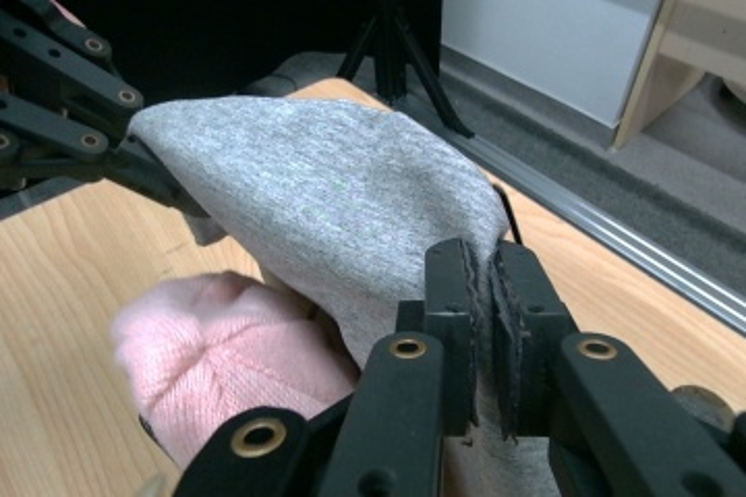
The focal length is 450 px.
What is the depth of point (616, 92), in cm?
131.1
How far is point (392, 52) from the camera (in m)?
1.464
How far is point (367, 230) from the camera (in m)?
0.113
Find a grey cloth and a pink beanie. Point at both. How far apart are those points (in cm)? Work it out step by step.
Grey cloth: at (328, 181), depth ≈ 12.2 cm
Pink beanie: at (224, 353), depth ≈ 13.3 cm
Gap in the image plane ≈ 6.0 cm
Depth gap = 13.3 - 12.2 = 1.1 cm
Straight-line distance = √(gap in the image plane² + depth gap²) = √(6.0² + 1.1²) = 6.1 cm
